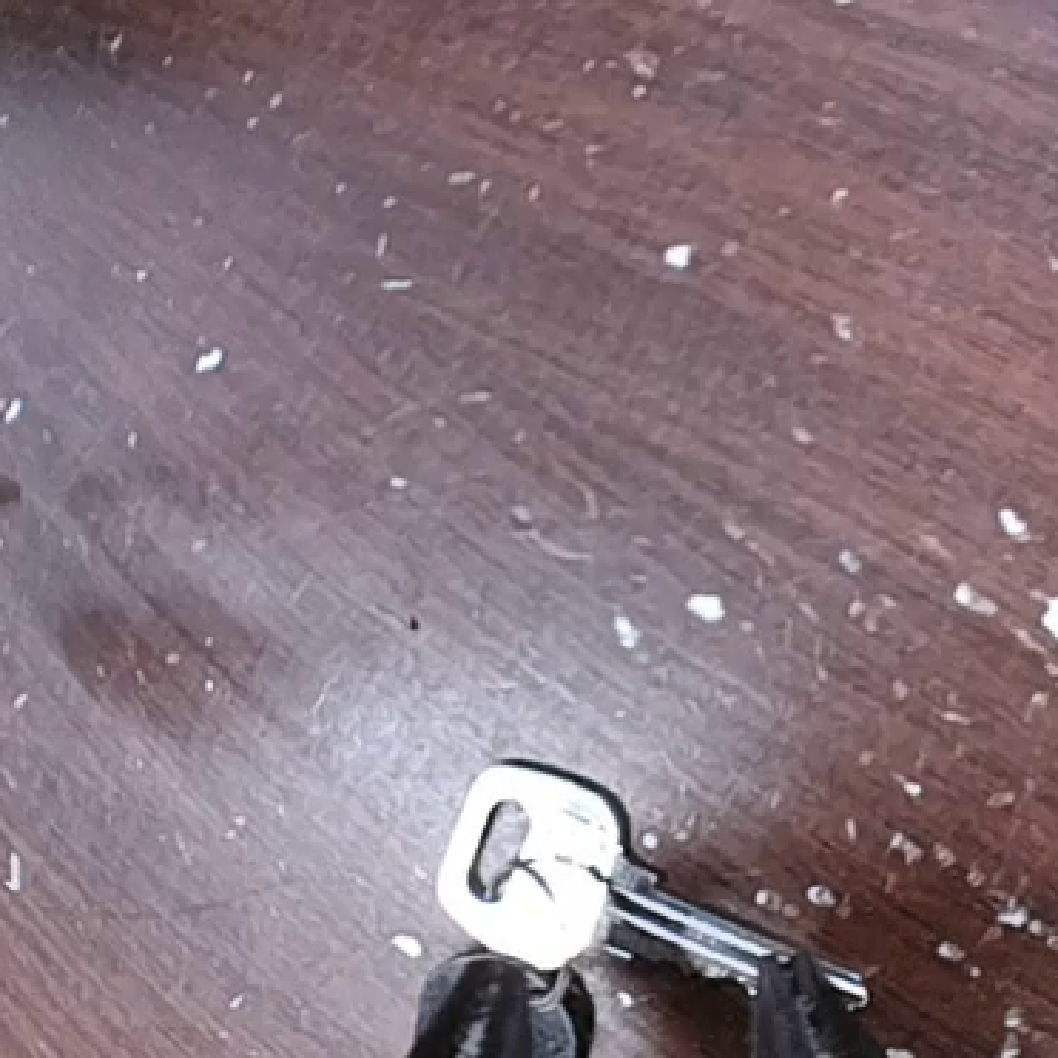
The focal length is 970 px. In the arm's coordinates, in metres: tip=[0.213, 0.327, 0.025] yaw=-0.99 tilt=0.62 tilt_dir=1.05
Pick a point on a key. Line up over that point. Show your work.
Key: pixel (544, 885)
Going straight down, the gripper lands at: (675, 957)
Error right in the picture ≈ -0.017 m
Error up in the picture ≈ 0.009 m
Picture right, in the arm's axes = (cos(yaw), sin(yaw)) = (cos(-0.99), sin(-0.99)) = (0.549, -0.836)
Picture up, in the arm's axes = (-sin(yaw), cos(yaw)) = (0.836, 0.549)
Move = error right × picture right + error up × picture up = -0.017 × (0.549, -0.836) + 0.009 × (0.836, 0.549) = (-0.002, 0.019) m
New position = tip + move = (0.213, 0.327) + (-0.002, 0.019) = (0.211, 0.346) m
Length of the move = √((-0.002)² + 0.019²) = 0.019 m
Lined up already (within 0.02 m)? 0.019 < 0.02, so yes
